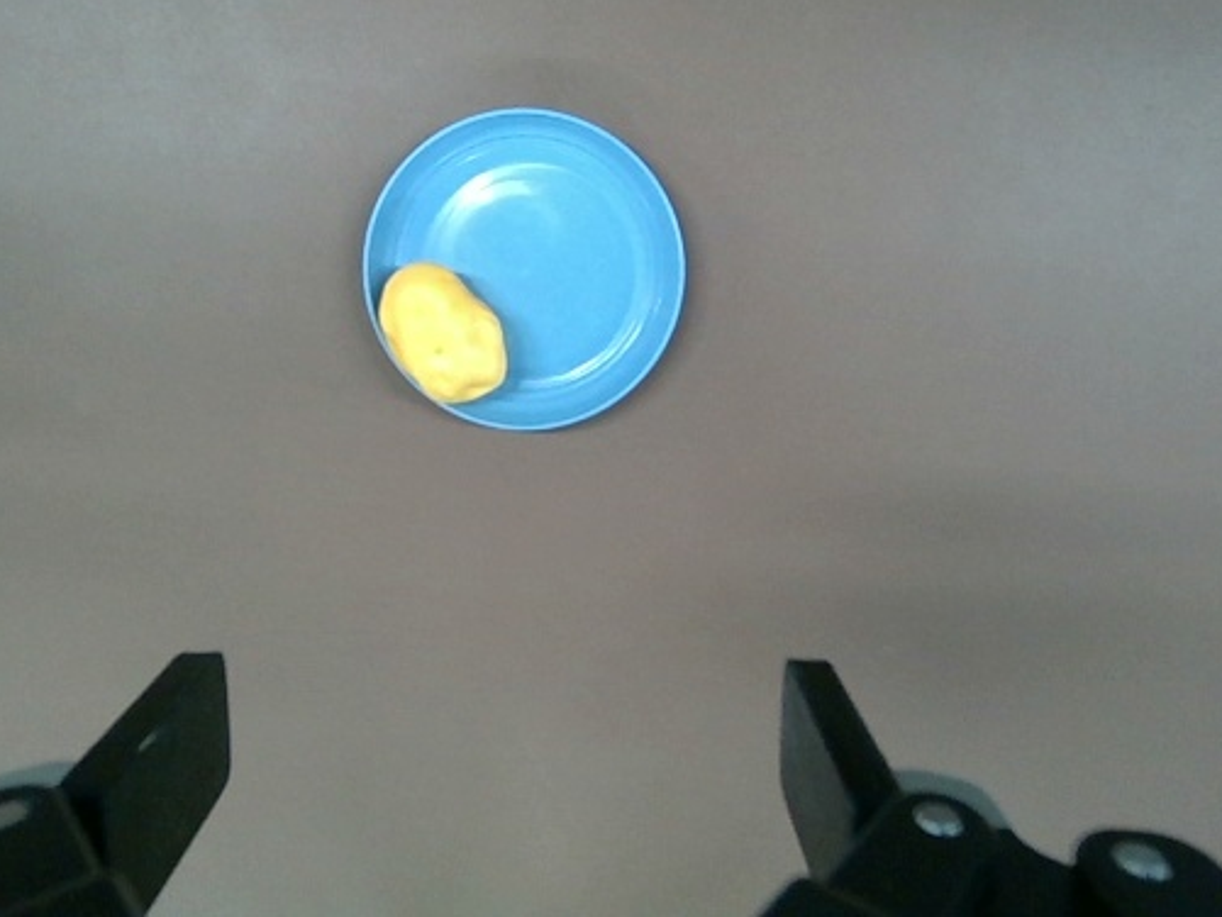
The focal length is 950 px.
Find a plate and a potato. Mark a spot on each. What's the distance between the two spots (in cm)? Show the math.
Plate: pixel (571, 245), depth ≈ 59.9 cm
Potato: pixel (445, 332), depth ≈ 55.8 cm
Difference in the image plane ≈ 9.3 cm
Depth difference = 59.9 − 55.8 = 4.1 cm
Distance = √(difference in the image plane² + depth difference²) = √(9.3² + 4.1²) = 10.2 cm
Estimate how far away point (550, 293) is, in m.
0.603
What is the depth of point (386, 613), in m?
0.639
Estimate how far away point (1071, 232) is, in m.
0.596
